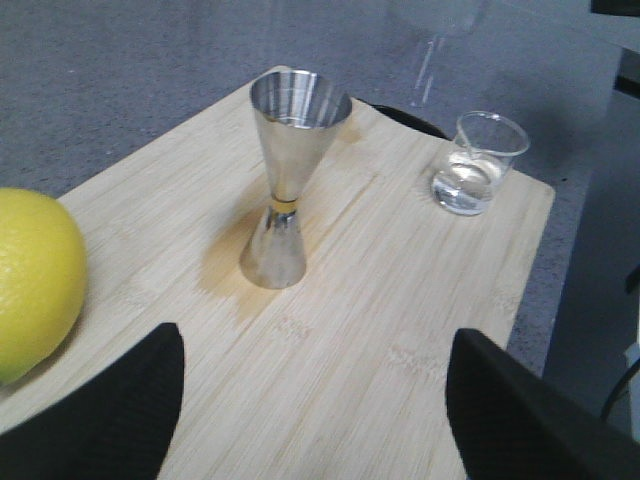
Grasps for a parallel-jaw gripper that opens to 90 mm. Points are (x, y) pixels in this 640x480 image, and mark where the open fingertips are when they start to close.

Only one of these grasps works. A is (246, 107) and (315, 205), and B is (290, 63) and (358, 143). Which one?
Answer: A

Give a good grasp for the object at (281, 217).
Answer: [[221, 135], [361, 162]]

